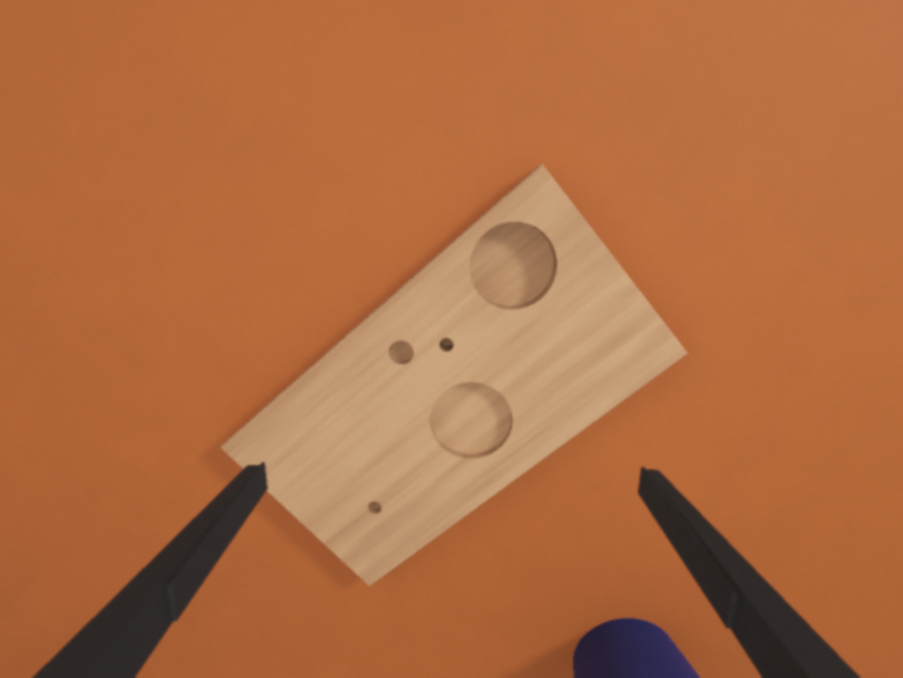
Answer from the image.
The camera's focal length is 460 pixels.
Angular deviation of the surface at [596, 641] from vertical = 11 degrees
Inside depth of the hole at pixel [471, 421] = 5 mm
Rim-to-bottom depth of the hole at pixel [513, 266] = 8 mm
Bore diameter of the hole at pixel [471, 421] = 36 mm
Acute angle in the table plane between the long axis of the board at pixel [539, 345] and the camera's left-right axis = 41 degrees
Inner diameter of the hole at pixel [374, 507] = 7 mm
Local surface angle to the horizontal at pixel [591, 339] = 0 degrees
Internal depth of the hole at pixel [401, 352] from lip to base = 5 mm
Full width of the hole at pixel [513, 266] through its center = 35 mm
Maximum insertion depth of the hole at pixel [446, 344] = 9 mm
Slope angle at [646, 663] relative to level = 80 degrees
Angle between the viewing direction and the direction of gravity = 15 degrees
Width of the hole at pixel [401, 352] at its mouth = 11 mm
